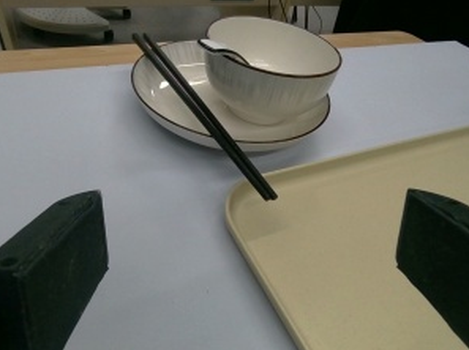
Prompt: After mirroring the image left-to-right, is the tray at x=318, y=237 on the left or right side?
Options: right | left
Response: left

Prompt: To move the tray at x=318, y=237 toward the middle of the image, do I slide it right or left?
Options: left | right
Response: left

